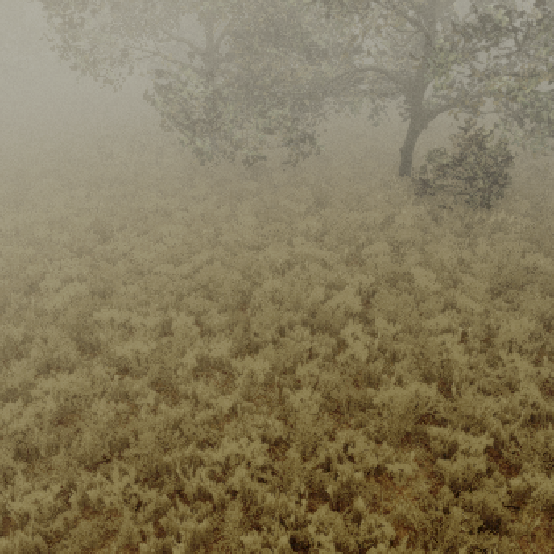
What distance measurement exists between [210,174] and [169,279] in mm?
8598

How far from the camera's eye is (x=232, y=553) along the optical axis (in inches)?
194

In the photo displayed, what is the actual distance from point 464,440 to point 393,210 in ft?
31.5

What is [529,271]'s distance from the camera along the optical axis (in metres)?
11.1

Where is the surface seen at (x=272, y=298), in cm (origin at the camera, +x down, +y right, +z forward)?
(47, -6, 1060)

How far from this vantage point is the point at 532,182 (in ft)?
56.7

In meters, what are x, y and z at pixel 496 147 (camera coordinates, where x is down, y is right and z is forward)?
(-3.57, 6.14, 14.26)

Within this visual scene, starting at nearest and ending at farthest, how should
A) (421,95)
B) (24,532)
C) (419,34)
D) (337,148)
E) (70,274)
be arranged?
(24,532) → (70,274) → (421,95) → (419,34) → (337,148)

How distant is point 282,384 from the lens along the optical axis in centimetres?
793

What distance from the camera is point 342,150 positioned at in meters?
23.4

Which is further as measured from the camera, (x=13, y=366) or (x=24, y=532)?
(x=13, y=366)

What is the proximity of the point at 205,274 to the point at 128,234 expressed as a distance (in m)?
3.83

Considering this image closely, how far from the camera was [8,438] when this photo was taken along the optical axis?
6582mm

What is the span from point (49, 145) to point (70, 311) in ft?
56.0

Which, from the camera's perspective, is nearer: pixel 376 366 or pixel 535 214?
pixel 376 366

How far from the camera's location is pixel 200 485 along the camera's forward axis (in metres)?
6.03

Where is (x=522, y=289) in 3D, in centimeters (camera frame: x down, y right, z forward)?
(28, 530, 1088)

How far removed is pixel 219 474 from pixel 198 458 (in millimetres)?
366

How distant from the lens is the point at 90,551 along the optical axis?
549 cm

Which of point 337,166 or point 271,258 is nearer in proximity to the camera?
point 271,258

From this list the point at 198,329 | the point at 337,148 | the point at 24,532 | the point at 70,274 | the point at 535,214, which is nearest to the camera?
the point at 24,532

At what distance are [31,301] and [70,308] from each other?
1801 mm

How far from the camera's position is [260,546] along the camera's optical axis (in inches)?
203
